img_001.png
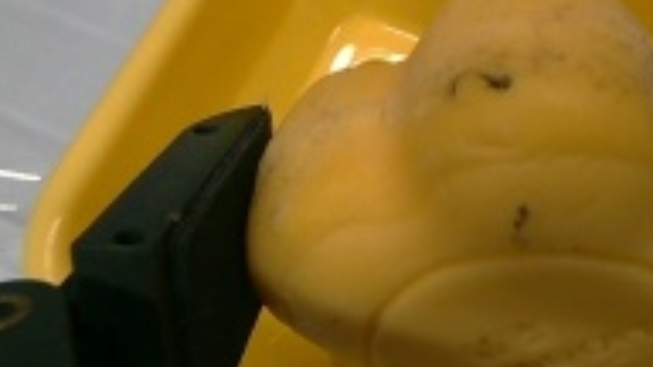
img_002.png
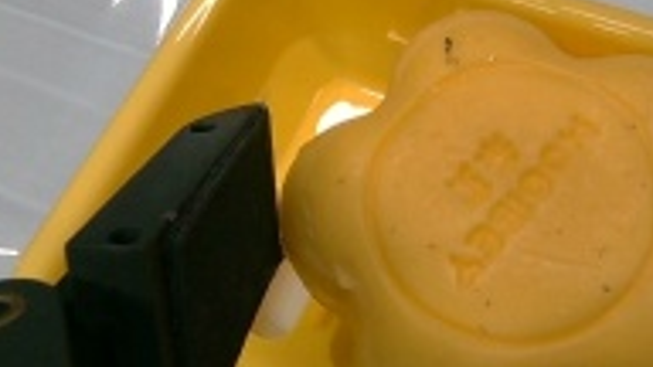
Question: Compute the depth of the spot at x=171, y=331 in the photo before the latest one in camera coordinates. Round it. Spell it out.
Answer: seven centimetres

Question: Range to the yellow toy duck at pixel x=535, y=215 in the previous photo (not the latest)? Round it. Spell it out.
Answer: six centimetres

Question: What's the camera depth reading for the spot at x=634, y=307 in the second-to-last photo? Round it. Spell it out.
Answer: seven centimetres

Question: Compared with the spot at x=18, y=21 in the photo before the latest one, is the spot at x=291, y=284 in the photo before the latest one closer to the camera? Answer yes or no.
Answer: yes

